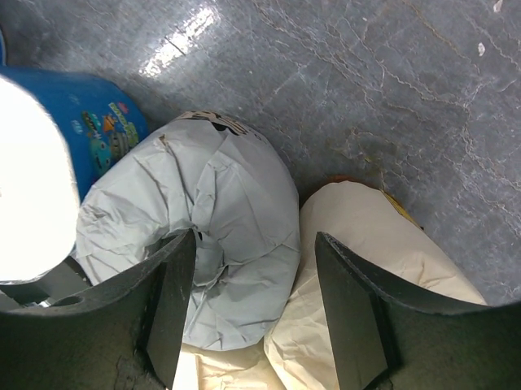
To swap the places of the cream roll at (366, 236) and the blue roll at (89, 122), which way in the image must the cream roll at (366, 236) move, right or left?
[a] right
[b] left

b

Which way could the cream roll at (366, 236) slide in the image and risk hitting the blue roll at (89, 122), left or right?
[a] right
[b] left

b

